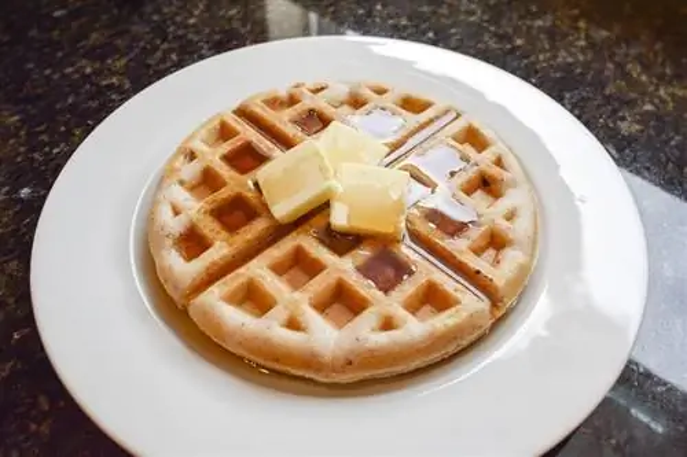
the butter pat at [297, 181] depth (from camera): 0.611 m.
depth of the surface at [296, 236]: 0.614 m.
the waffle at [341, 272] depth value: 0.596 m.
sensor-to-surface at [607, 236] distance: 0.617 m.
